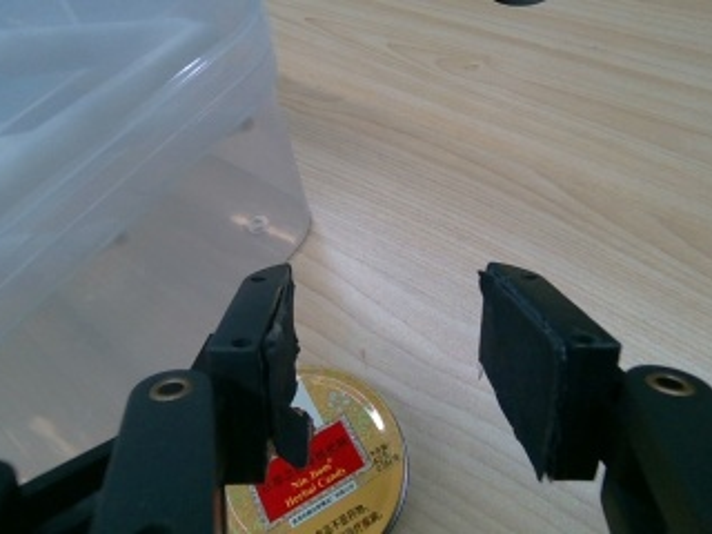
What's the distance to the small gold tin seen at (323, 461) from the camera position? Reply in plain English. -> The distance from the camera to the small gold tin seen at (323, 461) is 6.5in.
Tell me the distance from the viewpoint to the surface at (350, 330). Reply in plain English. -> From the lens, the surface at (350, 330) is about 8.5in away.
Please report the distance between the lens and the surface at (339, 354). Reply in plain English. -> The surface at (339, 354) is at a depth of 8.3in.
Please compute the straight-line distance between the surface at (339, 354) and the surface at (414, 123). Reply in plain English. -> The Euclidean distance from the surface at (339, 354) to the surface at (414, 123) measures 5.9in.
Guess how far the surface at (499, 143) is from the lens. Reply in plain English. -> The surface at (499, 143) has a depth from the camera of 10.6in.
